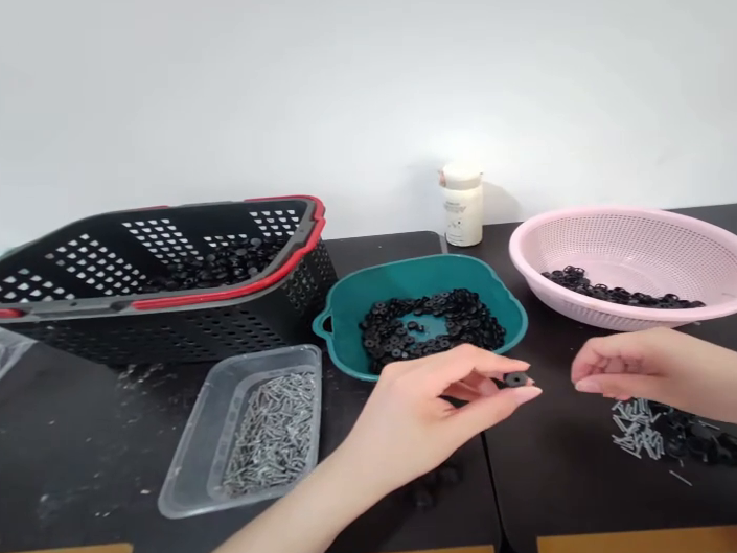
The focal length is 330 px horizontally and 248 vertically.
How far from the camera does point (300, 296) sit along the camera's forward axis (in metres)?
0.419

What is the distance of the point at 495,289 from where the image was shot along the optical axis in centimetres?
39.5

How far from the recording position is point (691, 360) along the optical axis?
16.7cm

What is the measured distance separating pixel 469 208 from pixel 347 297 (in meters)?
0.275

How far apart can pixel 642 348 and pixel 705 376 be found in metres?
0.036

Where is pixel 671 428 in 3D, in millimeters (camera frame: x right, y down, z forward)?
(277, 187, 262)

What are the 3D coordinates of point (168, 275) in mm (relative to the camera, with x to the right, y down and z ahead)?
(-301, -3, 592)

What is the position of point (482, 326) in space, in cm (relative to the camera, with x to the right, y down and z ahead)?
(13.8, 8.2, 39.0)

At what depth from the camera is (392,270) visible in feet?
1.529

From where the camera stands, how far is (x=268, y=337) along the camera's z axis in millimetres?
427

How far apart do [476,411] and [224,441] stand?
28.7 cm

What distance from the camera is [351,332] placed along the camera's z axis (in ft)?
1.387

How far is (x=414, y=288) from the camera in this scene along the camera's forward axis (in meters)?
0.479

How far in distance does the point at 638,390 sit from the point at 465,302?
0.256 m

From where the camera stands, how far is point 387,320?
18.31 inches

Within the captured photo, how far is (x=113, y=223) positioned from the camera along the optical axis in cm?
56.4
